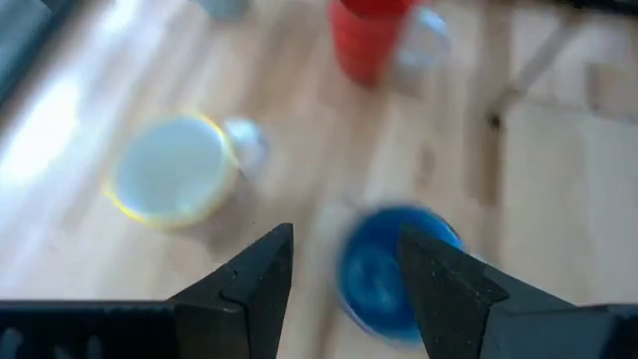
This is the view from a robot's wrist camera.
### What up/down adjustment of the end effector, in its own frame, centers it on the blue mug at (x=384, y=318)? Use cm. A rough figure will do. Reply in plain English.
Go 10 centimetres down.

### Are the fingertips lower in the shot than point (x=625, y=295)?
No.

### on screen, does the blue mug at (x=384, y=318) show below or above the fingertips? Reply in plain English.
The blue mug at (x=384, y=318) appears below the fingertips in the picture.

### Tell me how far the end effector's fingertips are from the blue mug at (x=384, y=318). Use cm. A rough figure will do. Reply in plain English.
It measures 12 centimetres.

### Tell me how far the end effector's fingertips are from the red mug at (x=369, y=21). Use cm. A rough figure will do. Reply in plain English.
It measures 23 centimetres.

